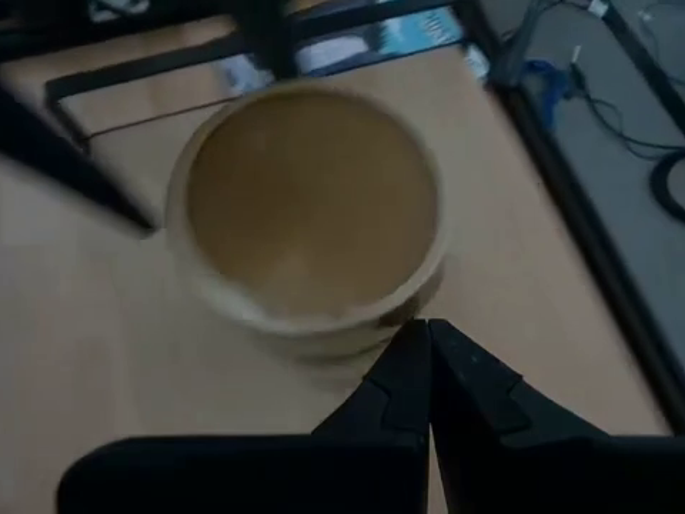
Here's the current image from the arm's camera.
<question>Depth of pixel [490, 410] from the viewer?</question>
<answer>I'd estimate 62 mm.</answer>
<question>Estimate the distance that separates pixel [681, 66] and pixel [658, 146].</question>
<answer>It comes to 346 mm.</answer>
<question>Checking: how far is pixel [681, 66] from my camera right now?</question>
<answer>Depth: 1388 mm.</answer>
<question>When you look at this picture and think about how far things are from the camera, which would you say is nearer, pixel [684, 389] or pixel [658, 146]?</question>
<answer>That's pixel [684, 389].</answer>
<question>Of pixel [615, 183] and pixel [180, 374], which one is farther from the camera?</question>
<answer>It's pixel [615, 183].</answer>
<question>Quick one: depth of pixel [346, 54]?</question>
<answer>Estimated at 424 mm.</answer>
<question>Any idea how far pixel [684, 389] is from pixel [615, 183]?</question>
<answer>Just about 1123 mm.</answer>
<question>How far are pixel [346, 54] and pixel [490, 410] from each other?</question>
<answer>About 416 mm.</answer>
